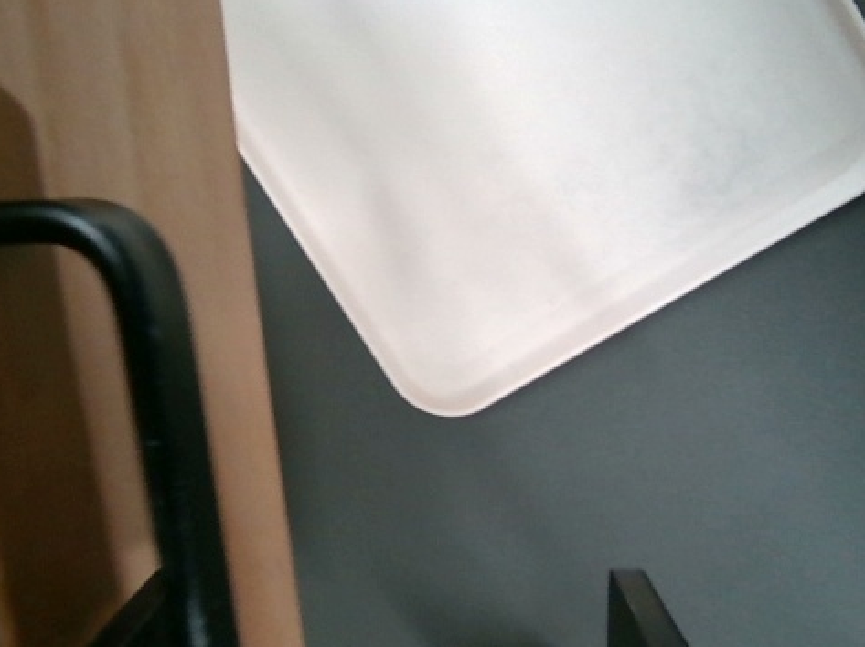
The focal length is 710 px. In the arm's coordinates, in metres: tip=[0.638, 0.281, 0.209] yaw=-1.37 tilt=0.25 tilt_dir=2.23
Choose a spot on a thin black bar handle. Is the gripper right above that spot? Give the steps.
Thin black bar handle: pixel (110, 234)
Where the gripper would land: (514, 344)
Offset right in the image ≈ -0.037 m
Offset up in the image ≈ 0.079 m
Image right, in the arm's axes = (cos(yaw), sin(yaw)) = (cos(-1.37), sin(-1.37)) = (0.199, -0.980)
Image up, in the arm's axes = (-sin(yaw), cos(yaw)) = (0.980, 0.199)
Move = offset right × image right + offset up × image up = -0.037 × (0.199, -0.980) + 0.079 × (0.980, 0.199) = (0.070, 0.052) m
Target = tip + move = (0.638, 0.281) + (0.070, 0.052) = (0.708, 0.333) m
Length of the move = √(0.070² + 0.052²) = 0.087 m
Lined up (within 0.02 m)? 0.087 ≥ 0.02, so no
